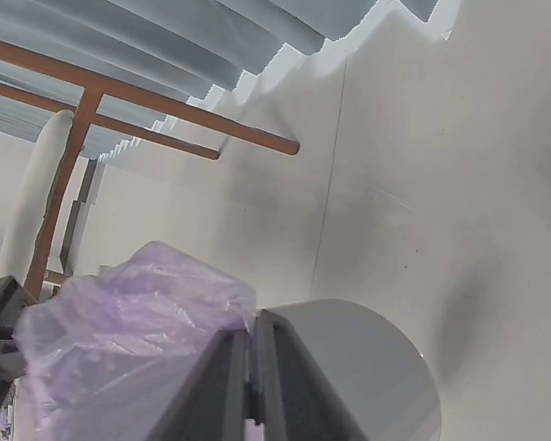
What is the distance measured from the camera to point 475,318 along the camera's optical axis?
1.142 ft

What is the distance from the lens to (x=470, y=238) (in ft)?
1.199

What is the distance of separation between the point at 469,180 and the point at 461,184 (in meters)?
0.012

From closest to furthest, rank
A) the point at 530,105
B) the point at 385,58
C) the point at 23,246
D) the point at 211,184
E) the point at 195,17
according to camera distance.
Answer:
the point at 530,105 → the point at 23,246 → the point at 385,58 → the point at 195,17 → the point at 211,184

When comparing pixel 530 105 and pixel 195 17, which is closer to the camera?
pixel 530 105

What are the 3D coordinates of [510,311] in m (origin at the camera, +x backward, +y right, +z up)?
(-0.319, 0.241, -0.103)

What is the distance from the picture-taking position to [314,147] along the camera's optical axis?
60.5cm

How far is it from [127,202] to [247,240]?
4.012ft

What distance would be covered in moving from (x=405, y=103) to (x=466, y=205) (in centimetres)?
17.8

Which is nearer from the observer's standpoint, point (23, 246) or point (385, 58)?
point (23, 246)

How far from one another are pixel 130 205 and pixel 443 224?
1.563m

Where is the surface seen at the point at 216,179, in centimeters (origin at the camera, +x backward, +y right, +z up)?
(-90.3, -15.8, 10.7)

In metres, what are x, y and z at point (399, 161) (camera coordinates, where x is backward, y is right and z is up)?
(-0.456, 0.173, 0.077)

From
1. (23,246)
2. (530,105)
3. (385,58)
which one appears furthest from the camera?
(385,58)

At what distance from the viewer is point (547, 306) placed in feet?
0.945

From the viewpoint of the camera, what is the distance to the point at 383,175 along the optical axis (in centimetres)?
47.4

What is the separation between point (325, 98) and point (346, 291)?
13.42 inches

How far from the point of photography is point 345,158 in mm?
541

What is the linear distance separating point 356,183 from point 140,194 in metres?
1.257

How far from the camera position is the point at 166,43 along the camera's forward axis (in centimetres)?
69.2

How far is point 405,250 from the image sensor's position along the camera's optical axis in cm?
43.2

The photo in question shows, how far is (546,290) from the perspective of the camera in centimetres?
29.1
